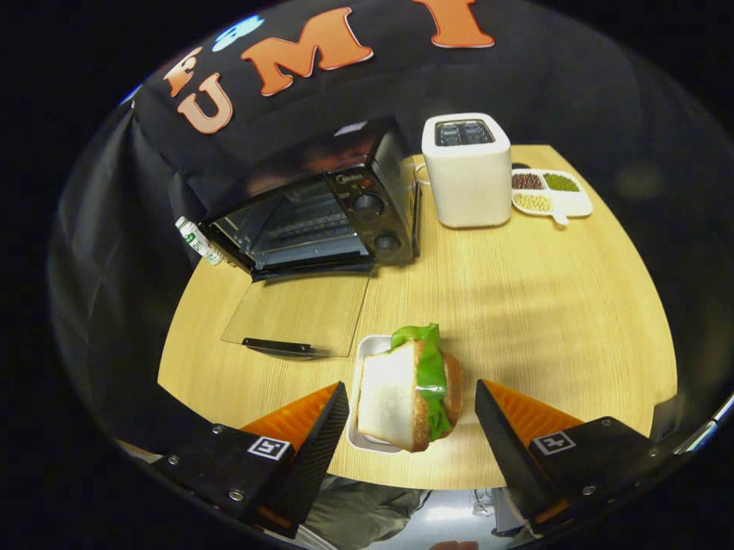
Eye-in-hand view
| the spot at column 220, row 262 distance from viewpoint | 640 millimetres |
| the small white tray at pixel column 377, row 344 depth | 280 millimetres |
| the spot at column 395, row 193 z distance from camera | 302 millimetres |
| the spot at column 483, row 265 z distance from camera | 326 millimetres |
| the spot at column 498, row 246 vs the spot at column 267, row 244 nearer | The spot at column 498, row 246 |
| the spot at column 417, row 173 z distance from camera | 520 millimetres |
